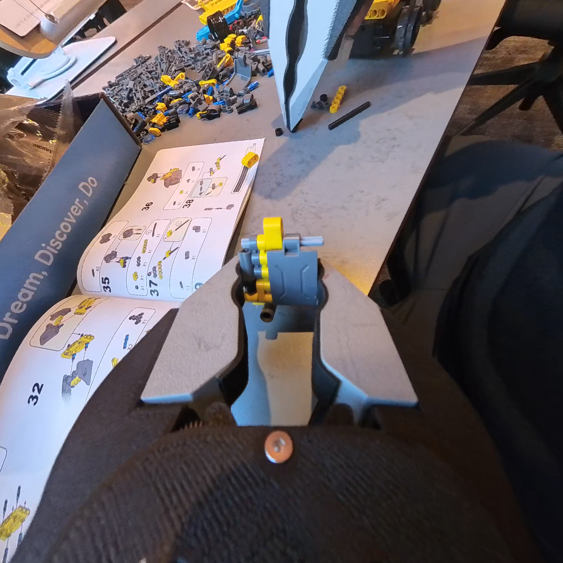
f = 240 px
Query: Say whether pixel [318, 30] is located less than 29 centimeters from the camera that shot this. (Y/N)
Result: Y.
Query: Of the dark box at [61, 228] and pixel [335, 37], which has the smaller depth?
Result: Pixel [335, 37].
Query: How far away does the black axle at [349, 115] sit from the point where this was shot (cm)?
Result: 22.5 centimeters.
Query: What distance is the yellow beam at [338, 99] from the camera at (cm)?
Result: 24.0 centimeters.
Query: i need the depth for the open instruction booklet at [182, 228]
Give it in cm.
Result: 19.2 centimeters.
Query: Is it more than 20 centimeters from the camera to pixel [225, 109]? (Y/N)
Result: Y.
